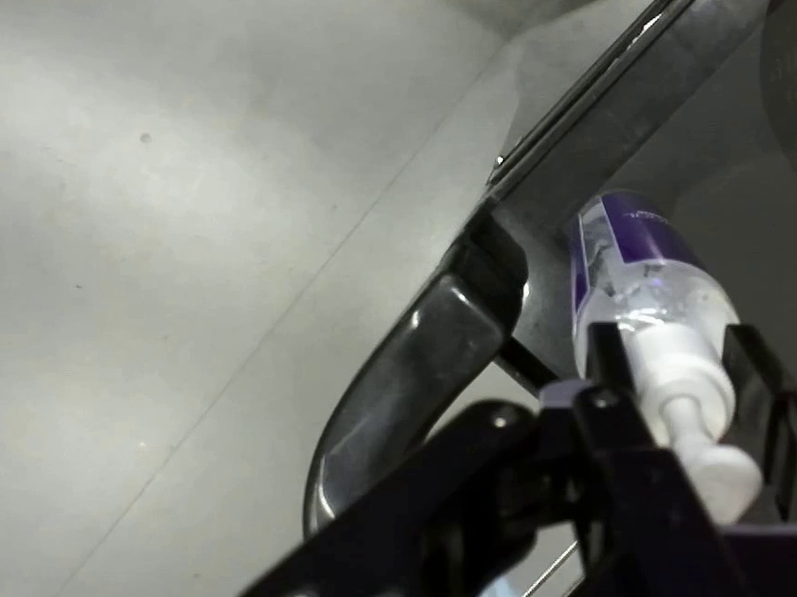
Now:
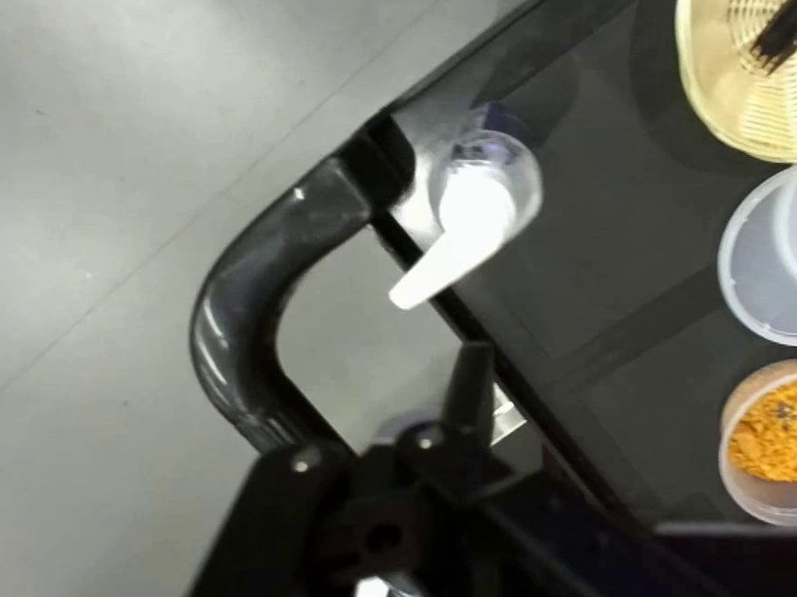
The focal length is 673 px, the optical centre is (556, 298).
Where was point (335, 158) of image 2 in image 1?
[447, 274]
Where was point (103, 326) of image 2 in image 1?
[162, 495]
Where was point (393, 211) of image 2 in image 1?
[515, 329]
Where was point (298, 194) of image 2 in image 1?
[412, 326]
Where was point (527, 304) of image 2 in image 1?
hidden
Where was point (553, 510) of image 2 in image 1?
on the gripper
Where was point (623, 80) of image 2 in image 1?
[759, 120]
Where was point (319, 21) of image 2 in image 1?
[343, 144]
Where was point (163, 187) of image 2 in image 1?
[208, 339]
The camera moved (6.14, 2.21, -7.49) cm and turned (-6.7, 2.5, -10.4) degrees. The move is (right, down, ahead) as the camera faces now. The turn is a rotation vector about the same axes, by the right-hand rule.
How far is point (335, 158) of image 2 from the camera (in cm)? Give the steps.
Match in image 1: (447, 274)
Lens distortion: small
Corrected for the turn = (447, 274) rotated by (6.7, -2.5, 10.4) degrees = (429, 172)
Parallax in x = 429 - 335 = 94 px
Pixels from centre = 429 - 556 = -127 px
Depth = (focal length × move right - pixels from centre × move ahead) / parallax = (673 × 6.14 - (-127) × (-7.49)) / 94 = (4132.22 - 951.23) / 94 = 3180.99 / 94 = 33.8 cm
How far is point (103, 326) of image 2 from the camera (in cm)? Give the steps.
Match in image 1: (162, 495)
Lens distortion: small
Corrected for the turn = (162, 495) rotated by (6.7, -2.5, 10.4) degrees = (108, 340)
Parallax in y = 340 - 326 = 14 px
Pixels from centre = 340 - 298 = 42 px
Depth = (focal length × move down - pixels from centre × move ahead) / parallax = (673 × 2.21 - 42 × (-7.49)) / 14 = (1487.33 - (-314.58)) / 14 = 1801.91 / 14 = 128.7 cm
